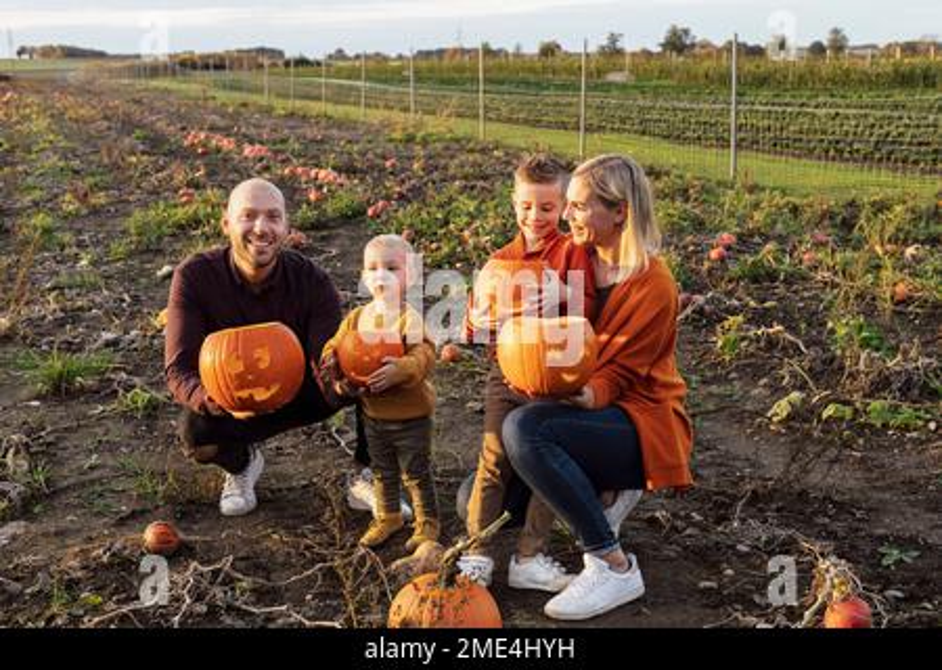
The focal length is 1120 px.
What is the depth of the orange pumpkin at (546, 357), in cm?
361.3
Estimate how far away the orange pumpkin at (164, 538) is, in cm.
398.8
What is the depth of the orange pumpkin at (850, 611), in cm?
307.2
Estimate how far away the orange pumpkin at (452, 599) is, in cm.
318.9
